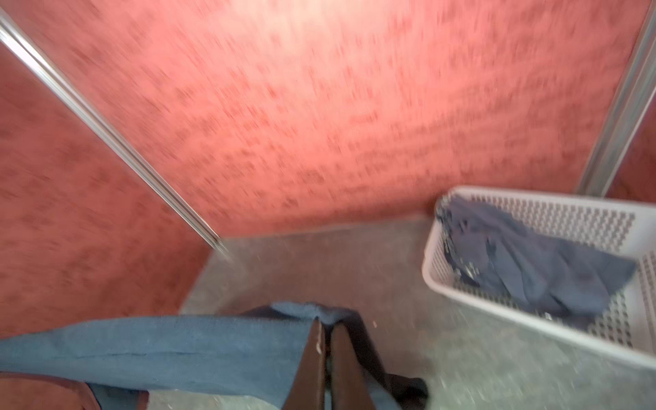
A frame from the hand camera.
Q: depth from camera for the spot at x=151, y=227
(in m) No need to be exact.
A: The camera sees the spot at x=151, y=227 at a depth of 0.79 m.
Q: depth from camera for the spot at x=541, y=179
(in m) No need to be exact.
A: The camera sees the spot at x=541, y=179 at a depth of 0.55 m.
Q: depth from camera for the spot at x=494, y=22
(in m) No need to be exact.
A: The camera sees the spot at x=494, y=22 at a depth of 0.38 m.
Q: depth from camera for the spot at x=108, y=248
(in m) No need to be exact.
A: The camera sees the spot at x=108, y=248 at a depth of 0.68 m.
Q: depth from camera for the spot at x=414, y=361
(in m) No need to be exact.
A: The camera sees the spot at x=414, y=361 at a depth of 0.45 m.
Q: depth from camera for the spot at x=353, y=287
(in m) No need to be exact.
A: The camera sees the spot at x=353, y=287 at a depth of 0.61 m.
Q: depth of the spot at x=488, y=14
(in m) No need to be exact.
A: The distance from the camera to the spot at x=488, y=14 is 0.37 m.
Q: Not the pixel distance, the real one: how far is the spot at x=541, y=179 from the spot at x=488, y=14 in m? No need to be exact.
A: Going straight from the spot at x=541, y=179 to the spot at x=488, y=14 covers 0.39 m.
